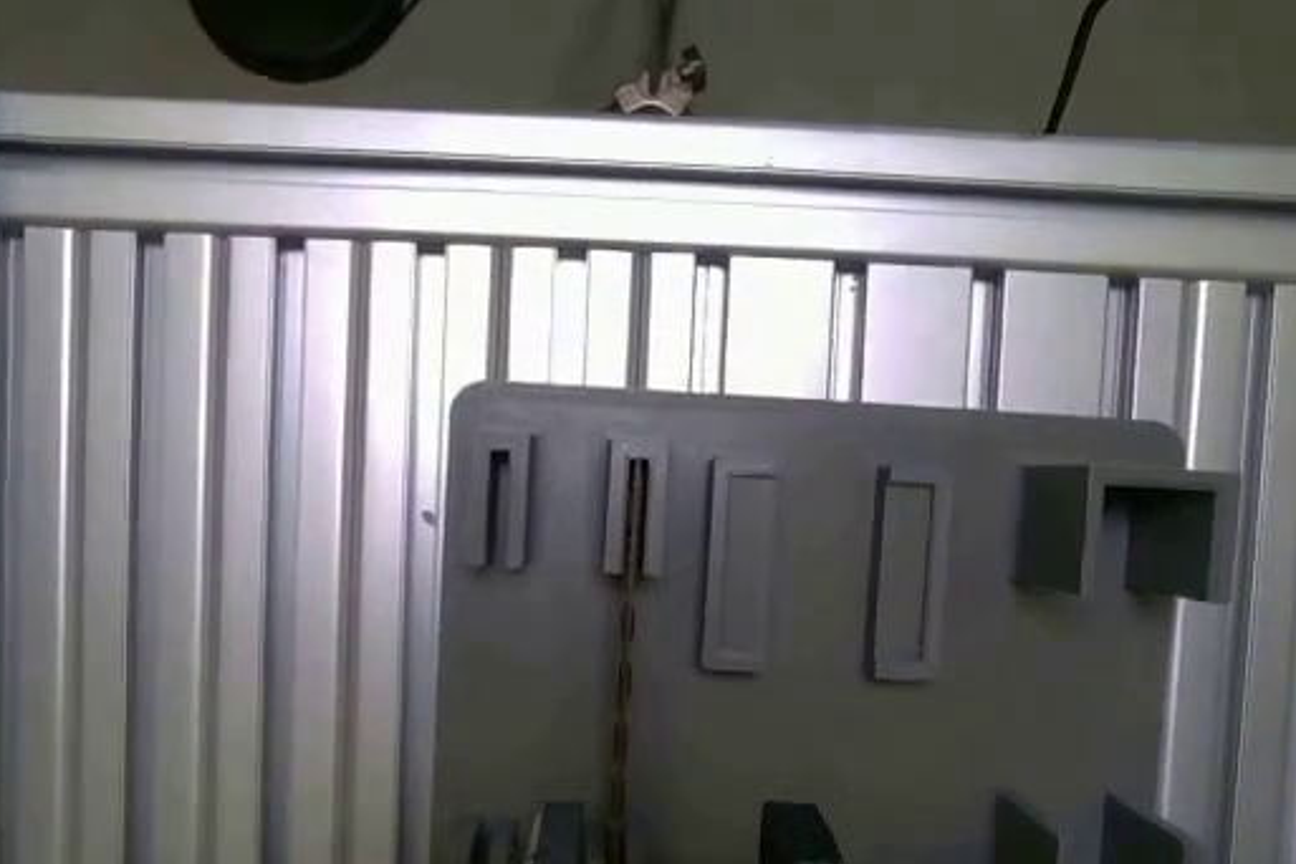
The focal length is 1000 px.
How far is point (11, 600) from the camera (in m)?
0.285
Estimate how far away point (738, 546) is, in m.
0.273
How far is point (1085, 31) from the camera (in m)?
1.050
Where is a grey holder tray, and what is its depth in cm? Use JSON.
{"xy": [903, 607], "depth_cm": 27.3}
